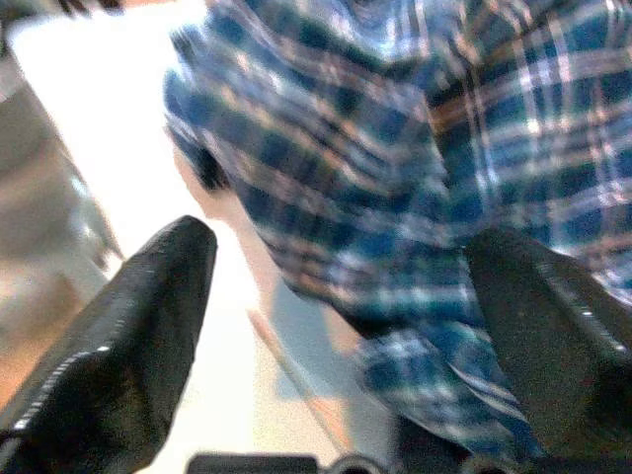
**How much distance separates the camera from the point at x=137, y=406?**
around 61 millimetres

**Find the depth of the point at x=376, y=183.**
around 157 millimetres

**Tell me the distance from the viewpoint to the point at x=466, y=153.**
around 149 millimetres

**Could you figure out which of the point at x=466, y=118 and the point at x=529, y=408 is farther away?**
the point at x=466, y=118

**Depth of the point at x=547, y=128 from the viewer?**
around 141 millimetres

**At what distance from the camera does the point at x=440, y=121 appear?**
around 152 millimetres

